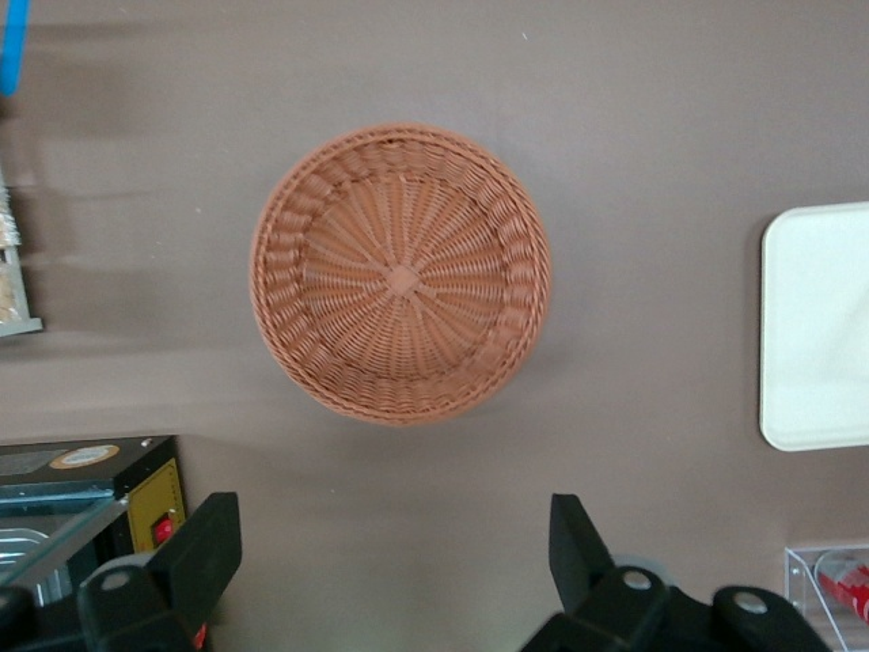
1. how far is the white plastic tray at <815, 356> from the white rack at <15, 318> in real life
866 mm.
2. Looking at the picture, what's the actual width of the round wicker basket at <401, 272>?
288 mm.
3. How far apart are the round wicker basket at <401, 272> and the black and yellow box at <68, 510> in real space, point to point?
383 mm.
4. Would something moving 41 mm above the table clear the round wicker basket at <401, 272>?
No.
